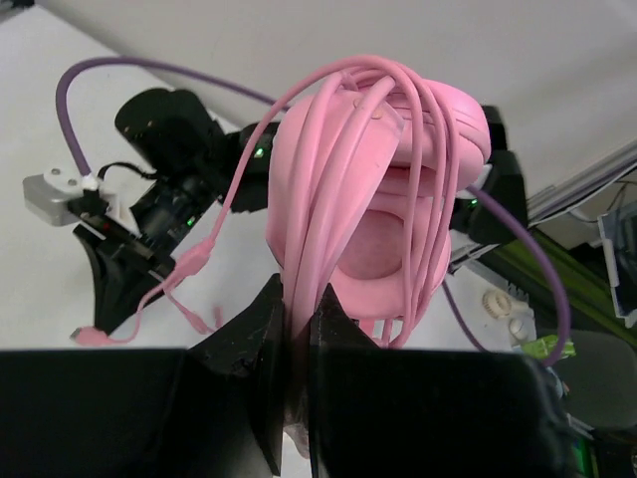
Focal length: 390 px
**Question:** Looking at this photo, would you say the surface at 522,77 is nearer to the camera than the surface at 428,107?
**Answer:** No.

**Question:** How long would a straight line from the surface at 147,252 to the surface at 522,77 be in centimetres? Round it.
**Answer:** 61

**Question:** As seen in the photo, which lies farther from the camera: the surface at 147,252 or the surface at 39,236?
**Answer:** surface at 39,236

